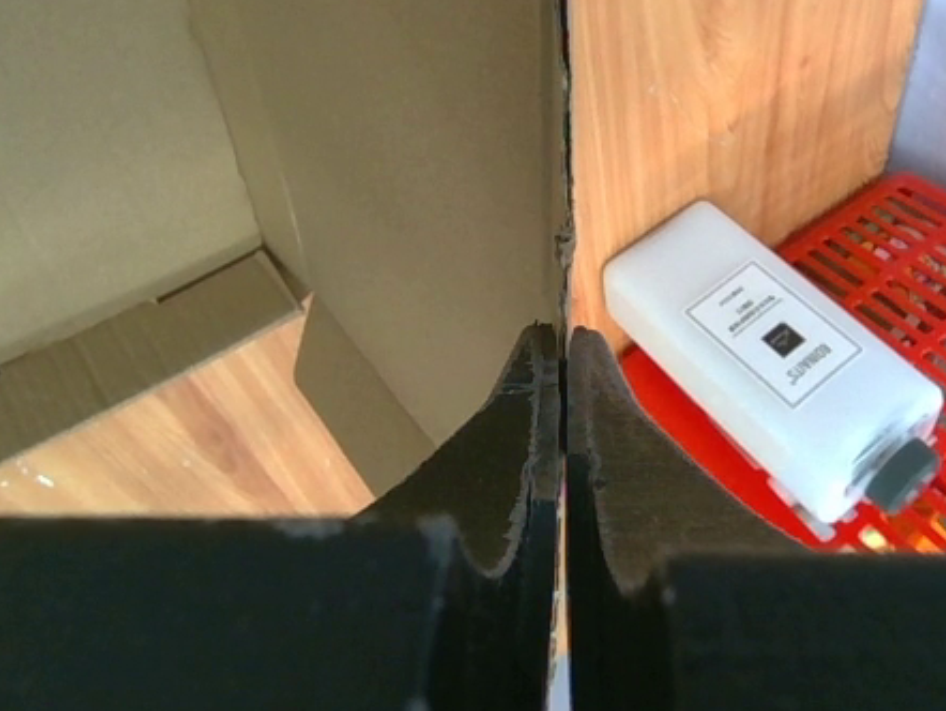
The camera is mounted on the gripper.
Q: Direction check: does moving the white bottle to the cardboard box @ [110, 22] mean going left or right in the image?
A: Left.
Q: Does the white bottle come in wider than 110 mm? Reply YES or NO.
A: NO.
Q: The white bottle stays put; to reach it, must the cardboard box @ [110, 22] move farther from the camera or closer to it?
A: Farther.
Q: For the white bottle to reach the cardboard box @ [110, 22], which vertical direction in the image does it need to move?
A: Up.
